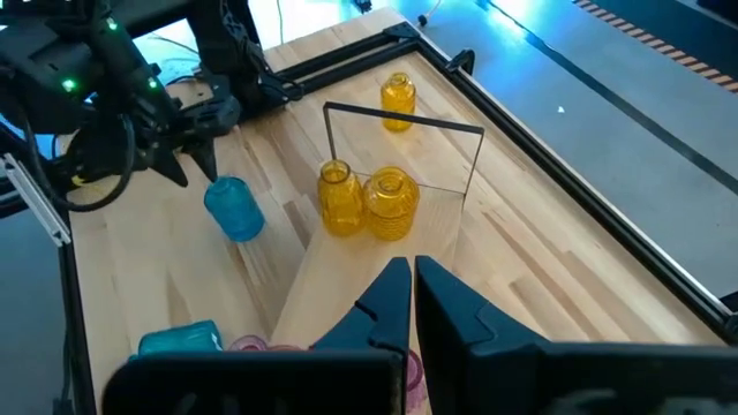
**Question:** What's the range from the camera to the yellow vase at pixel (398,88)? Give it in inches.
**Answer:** ~25.0 inches

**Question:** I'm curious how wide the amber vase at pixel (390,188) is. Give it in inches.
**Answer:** ~2.6 inches

